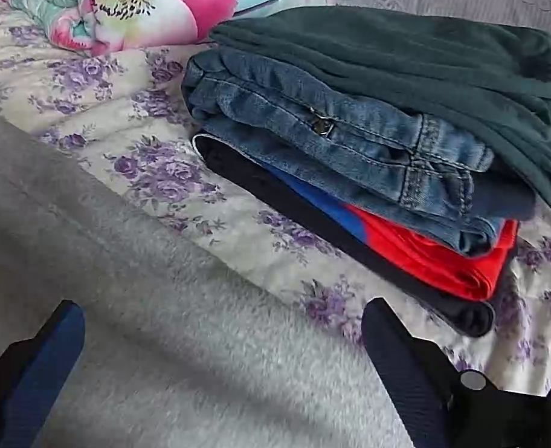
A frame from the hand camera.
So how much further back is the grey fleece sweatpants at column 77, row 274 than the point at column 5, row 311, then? 3.1 centimeters.
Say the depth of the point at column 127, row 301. 16.3 centimeters.
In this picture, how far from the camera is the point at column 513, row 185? 17.2 centimeters.
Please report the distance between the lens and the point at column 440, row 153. 17.7 centimeters.
